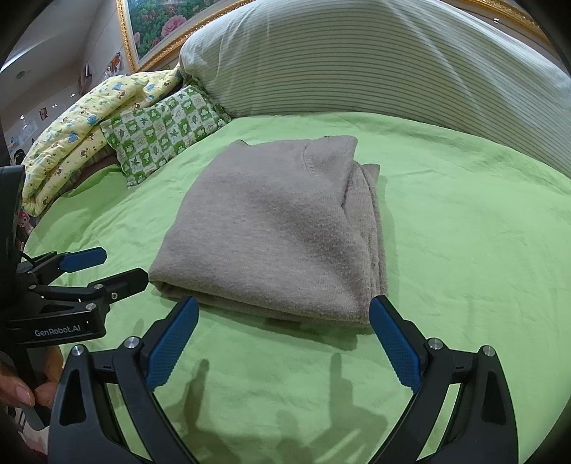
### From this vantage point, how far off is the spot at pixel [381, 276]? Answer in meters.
0.162

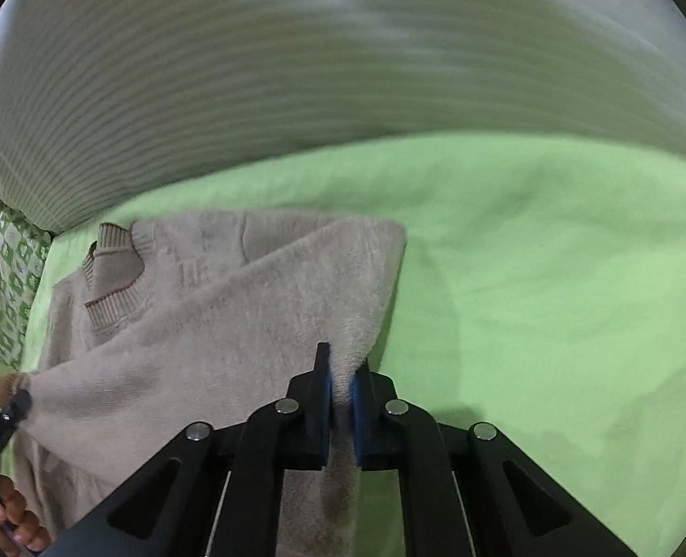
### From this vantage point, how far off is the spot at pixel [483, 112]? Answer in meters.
0.139

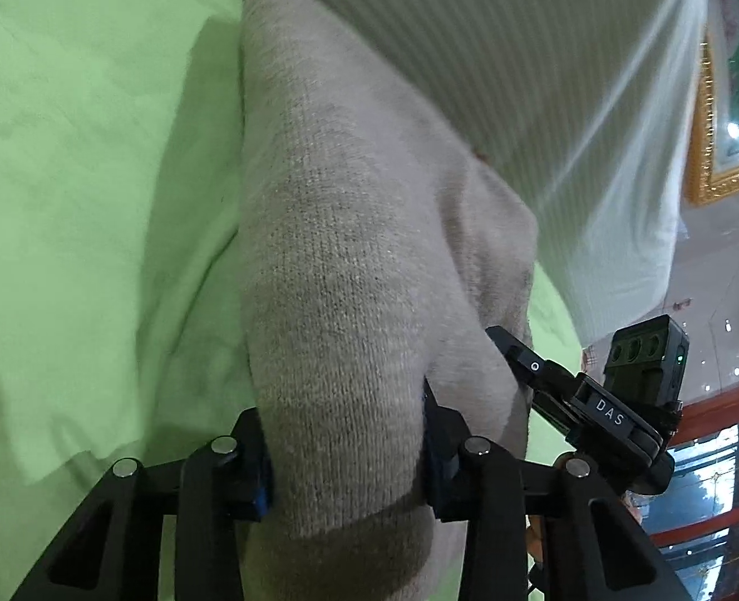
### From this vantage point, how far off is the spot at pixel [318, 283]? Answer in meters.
0.085

